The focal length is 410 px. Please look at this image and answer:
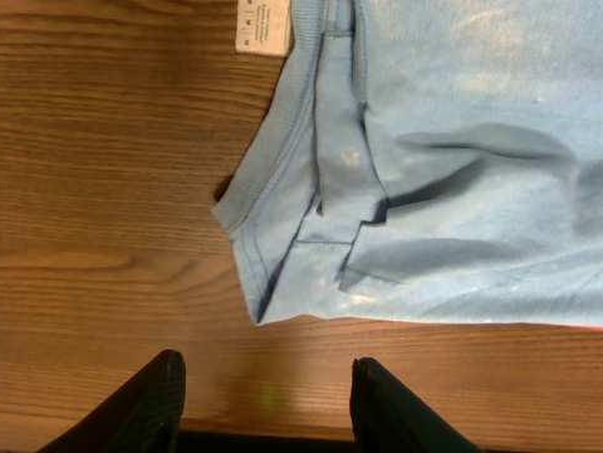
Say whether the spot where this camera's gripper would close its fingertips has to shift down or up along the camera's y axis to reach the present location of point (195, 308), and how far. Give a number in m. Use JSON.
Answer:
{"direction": "down", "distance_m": 0.025}

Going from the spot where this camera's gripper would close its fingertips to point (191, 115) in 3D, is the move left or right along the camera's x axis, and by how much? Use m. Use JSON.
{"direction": "left", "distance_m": 0.050}

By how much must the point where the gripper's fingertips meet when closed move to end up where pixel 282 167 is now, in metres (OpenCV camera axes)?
(-0.003, -0.067, 0.134)

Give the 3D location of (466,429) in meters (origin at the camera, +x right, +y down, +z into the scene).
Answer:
(0.145, 0.179, 0.369)

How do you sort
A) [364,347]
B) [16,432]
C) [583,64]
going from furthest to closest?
[16,432], [364,347], [583,64]

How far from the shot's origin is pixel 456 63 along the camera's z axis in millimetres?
200

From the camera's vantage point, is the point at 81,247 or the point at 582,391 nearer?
the point at 81,247

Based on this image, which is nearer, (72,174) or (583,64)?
(583,64)

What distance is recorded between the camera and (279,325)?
29.7cm

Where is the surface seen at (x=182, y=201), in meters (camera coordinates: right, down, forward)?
(-0.071, -0.015, 0.240)

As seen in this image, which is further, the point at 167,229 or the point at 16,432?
the point at 16,432

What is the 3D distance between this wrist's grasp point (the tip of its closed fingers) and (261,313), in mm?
187

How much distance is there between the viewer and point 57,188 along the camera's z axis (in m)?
0.23

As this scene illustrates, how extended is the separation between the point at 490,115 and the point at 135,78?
0.18 metres

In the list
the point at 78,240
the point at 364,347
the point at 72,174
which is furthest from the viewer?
the point at 364,347

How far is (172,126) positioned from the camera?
0.702 feet

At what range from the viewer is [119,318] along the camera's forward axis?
29.2 centimetres

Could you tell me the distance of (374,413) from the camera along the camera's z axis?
0.249ft

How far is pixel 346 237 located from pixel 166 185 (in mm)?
112

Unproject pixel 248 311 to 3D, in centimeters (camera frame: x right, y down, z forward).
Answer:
(-3.8, 6.0, 28.9)

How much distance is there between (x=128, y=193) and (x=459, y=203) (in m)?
0.19

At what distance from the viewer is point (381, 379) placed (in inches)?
3.12

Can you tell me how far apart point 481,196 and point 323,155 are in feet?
0.31

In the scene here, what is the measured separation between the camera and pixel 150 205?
0.24 m

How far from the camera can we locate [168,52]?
0.19 metres

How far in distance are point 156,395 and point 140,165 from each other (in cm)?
18.0

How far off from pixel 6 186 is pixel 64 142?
0.173 feet
